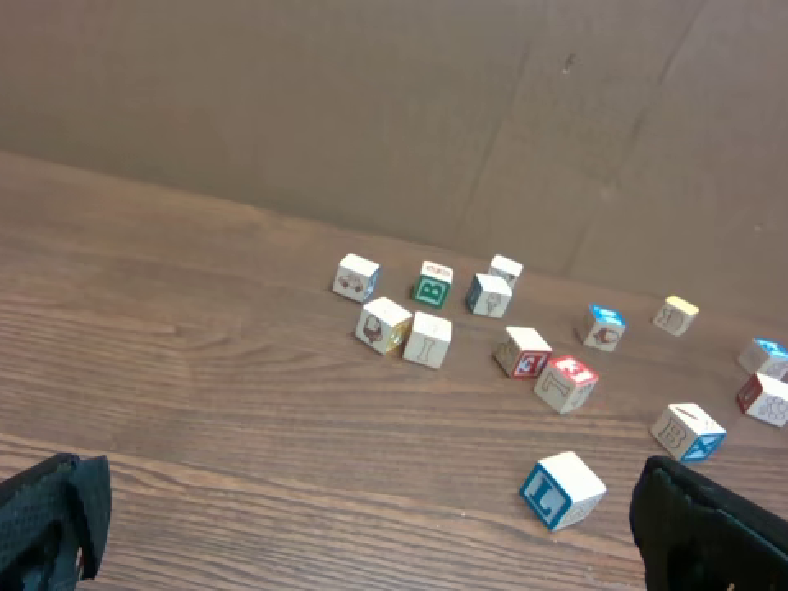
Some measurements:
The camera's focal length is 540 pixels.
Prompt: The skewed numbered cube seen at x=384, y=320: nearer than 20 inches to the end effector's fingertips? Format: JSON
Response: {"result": true}

